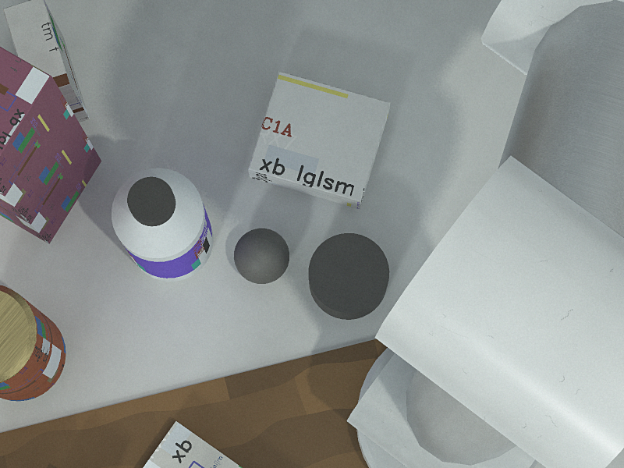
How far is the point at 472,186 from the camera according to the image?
112.4cm

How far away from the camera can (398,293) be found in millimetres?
1109

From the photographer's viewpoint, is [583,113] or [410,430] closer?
[583,113]

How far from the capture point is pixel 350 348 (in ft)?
3.605

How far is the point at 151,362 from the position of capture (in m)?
1.101

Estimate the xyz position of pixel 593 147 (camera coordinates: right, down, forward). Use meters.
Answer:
(0.126, -0.039, 0.690)

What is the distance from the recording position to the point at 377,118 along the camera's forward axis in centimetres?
110.7

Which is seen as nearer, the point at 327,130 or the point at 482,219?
the point at 482,219

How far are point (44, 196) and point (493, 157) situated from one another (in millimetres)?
327

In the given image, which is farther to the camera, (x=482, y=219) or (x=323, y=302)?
(x=323, y=302)

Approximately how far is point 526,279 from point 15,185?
0.448m

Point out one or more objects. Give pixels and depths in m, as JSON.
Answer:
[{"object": "cylinder", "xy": [348, 276], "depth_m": 1.078}]

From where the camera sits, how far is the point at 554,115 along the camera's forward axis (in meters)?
0.710

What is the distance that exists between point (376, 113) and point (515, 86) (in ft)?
0.364

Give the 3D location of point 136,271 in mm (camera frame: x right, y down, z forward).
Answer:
(-127, 27, 1114)

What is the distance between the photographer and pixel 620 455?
1.085 m

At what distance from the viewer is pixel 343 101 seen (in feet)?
3.641

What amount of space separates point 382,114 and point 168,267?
192mm
